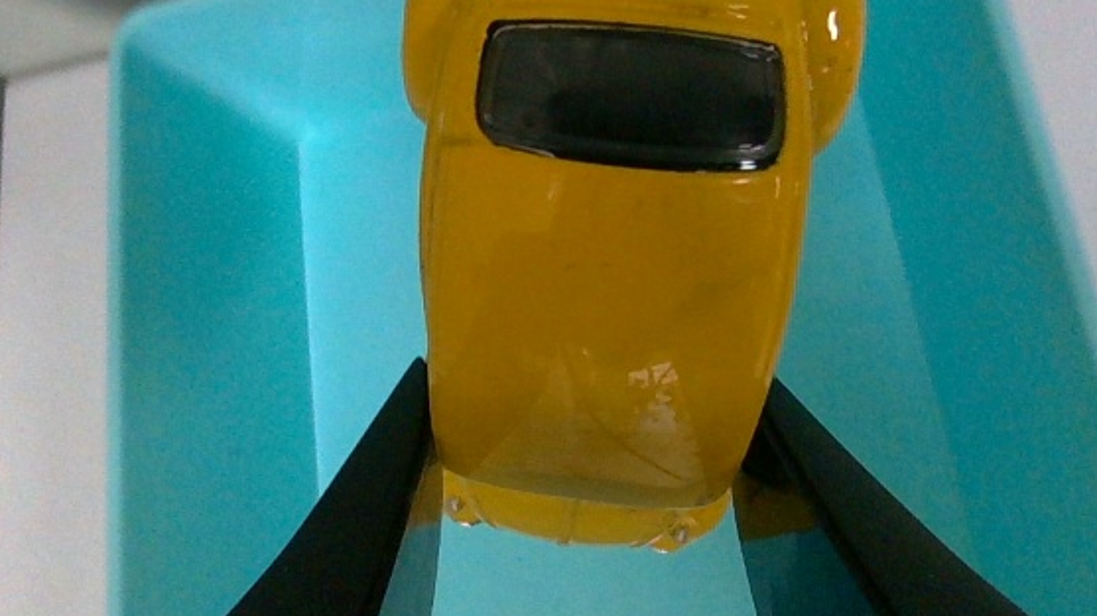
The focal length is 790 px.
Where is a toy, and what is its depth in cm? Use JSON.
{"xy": [625, 150], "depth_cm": 6.8}
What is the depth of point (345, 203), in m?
0.320
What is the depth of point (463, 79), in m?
0.071
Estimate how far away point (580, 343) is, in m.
0.072
